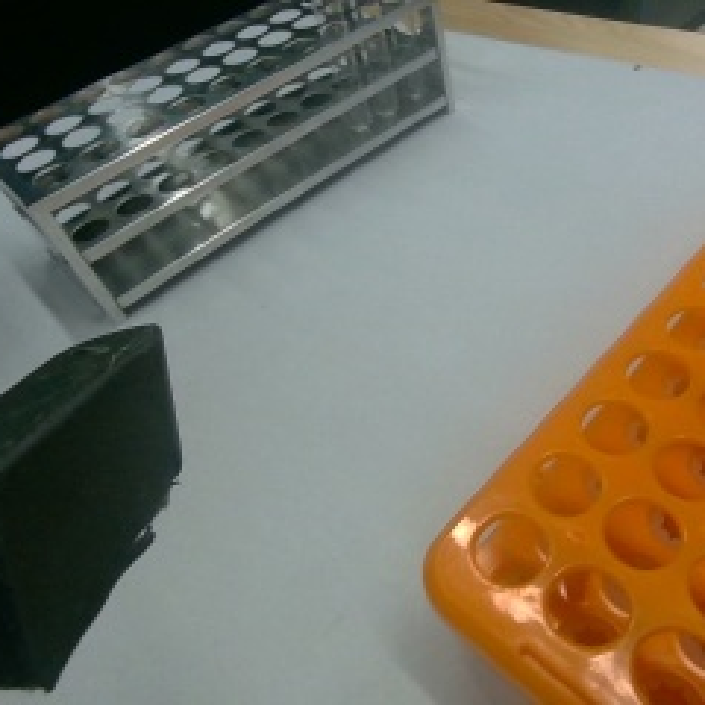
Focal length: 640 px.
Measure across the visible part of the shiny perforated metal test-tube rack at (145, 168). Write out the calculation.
Physical size: about 10.8 cm
Edges: (182, 46), (284, 204)
Apparent size = sqrt((284 - 182)^2 + (204 - 46)^2) = 188 px
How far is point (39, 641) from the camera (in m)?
0.062
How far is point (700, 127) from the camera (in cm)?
35.0
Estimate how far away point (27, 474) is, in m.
0.061
